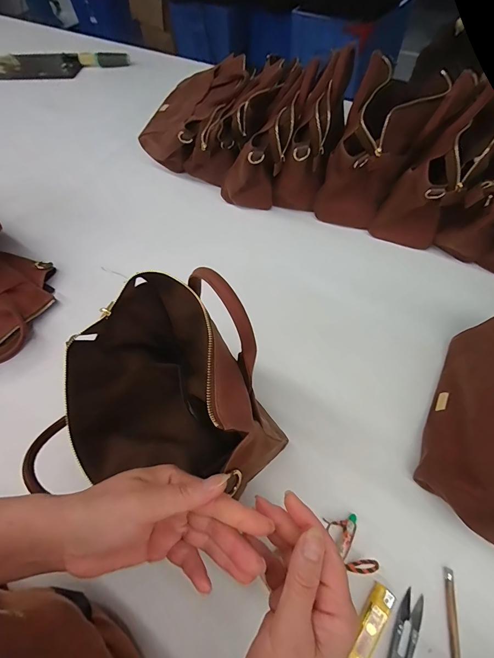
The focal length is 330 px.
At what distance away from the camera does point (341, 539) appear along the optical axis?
0.387 meters

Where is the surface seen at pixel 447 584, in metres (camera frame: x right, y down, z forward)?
(0.226, 0.289, 0.368)

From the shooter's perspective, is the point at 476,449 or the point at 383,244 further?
the point at 383,244

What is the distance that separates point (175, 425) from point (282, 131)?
53.3 cm

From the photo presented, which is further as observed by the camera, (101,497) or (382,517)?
(382,517)

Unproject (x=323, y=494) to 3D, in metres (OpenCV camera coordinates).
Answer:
(0.102, 0.223, 0.438)

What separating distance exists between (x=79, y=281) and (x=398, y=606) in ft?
2.301

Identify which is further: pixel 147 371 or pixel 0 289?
pixel 0 289

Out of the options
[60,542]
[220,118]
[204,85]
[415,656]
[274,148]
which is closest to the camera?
[60,542]

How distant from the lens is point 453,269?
0.639 meters

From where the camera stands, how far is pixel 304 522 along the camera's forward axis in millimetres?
242

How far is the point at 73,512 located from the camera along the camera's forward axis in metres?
0.216

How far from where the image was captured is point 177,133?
669 millimetres

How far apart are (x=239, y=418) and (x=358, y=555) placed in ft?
0.813

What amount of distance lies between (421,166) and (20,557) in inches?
26.46

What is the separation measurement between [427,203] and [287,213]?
10.80 inches

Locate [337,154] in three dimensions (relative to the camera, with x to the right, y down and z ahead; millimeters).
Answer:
(158, -305, 568)

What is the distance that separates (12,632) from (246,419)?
0.706 feet

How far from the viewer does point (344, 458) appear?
46.3 centimetres

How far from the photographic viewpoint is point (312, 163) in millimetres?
594

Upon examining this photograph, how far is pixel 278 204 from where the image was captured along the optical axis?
740 millimetres

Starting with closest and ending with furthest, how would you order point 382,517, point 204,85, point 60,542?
point 60,542
point 382,517
point 204,85

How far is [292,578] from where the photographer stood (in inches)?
8.58
